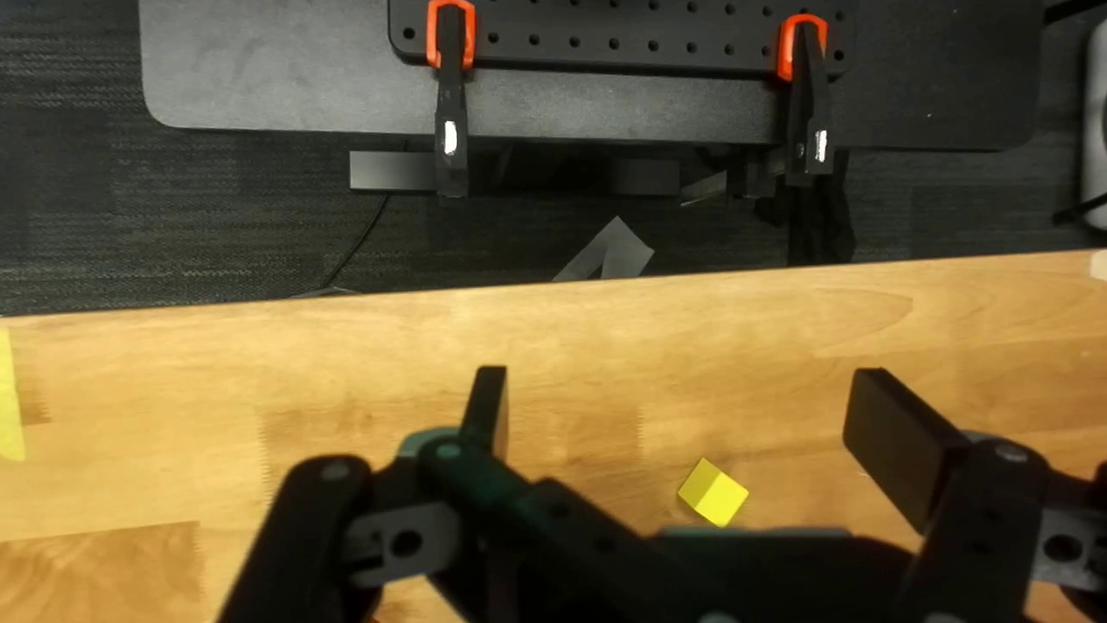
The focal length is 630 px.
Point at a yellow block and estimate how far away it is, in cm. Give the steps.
Position in the image: (713, 494)
Endpoints: (688, 476), (736, 511)
Apparent span = √((736 − 688)² + (511 − 476)²) = 59 px
Real span ≈ 4.1 cm
Depth = focal length × real span ÷ apparent span = 630 × 4.1 ÷ 59 = 43.8 cm
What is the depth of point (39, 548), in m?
0.429
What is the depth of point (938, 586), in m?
0.075
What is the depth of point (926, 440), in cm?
12.7
